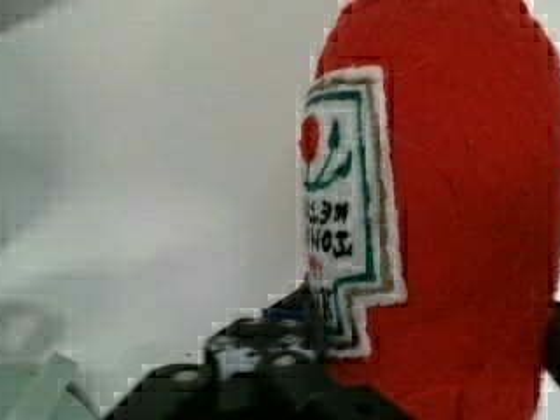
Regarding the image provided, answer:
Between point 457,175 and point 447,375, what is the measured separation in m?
0.05

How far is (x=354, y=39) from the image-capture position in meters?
0.13

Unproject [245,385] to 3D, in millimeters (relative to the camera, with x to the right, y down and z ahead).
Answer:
(-7, 35, 107)

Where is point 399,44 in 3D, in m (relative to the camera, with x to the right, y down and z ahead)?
(0.029, -0.040, 0.129)

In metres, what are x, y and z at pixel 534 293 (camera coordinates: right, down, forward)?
(0.067, 0.022, 0.139)

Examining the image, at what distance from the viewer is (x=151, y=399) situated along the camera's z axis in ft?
0.32

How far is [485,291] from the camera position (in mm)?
137

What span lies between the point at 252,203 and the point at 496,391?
110 mm

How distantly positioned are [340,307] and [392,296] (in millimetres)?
14

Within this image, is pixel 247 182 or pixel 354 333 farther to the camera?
pixel 247 182

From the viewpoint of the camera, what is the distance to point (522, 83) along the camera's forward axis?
12.8 cm

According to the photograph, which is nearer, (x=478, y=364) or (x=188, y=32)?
(x=478, y=364)

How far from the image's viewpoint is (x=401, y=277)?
0.14 m

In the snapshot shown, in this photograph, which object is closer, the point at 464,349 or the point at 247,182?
the point at 464,349

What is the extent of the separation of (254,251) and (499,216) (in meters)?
0.10

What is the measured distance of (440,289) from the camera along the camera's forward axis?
0.446 ft

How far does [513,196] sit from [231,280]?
114 mm

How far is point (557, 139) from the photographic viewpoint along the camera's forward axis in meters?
0.13

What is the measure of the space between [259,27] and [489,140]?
5.05 inches

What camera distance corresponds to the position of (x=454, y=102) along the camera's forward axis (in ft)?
0.42

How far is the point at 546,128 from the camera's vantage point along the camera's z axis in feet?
0.42
